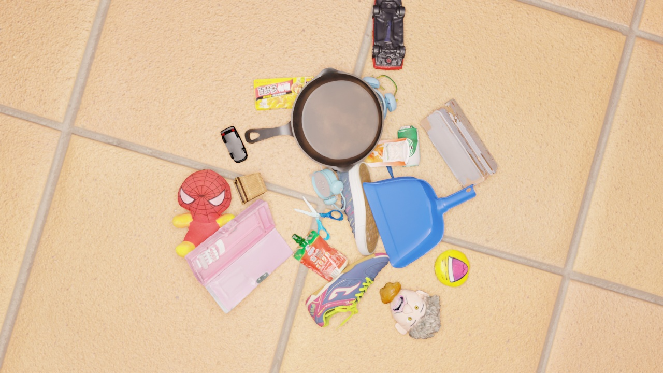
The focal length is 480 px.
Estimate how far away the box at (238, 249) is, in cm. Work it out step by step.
Edge pixels: (198, 281), (273, 221)
True span ≈ 23.1 cm
Span in the image = √((273 - 198)² + (281 - 221)²) = 96 px
Depth = focal length × true span / span in the image = 480 × 23.1 / 96 = 115.5 cm
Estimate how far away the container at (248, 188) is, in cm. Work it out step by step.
Edge pixels: (237, 191), (263, 180)
True span ≈ 6.9 cm
Span in the image = √((263 - 237)² + (191 - 180)²) = 28 px
Depth = focal length × true span / span in the image = 480 × 6.9 / 28 = 118.3 cm
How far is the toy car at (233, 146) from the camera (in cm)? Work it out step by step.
Edge pixels: (226, 128), (242, 161)
True span ≈ 9.4 cm
Span in the image = √((242 - 226)² + (161 - 128)²) = 37 px
Depth = focal length × true span / span in the image = 480 × 9.4 / 37 = 121.9 cm
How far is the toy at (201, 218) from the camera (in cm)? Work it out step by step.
Edge pixels: (192, 173), (192, 250)
True span ≈ 18.8 cm
Span in the image = 250 - 173 = 77 px
Depth = focal length × true span / span in the image = 480 × 18.8 / 77 = 117.2 cm
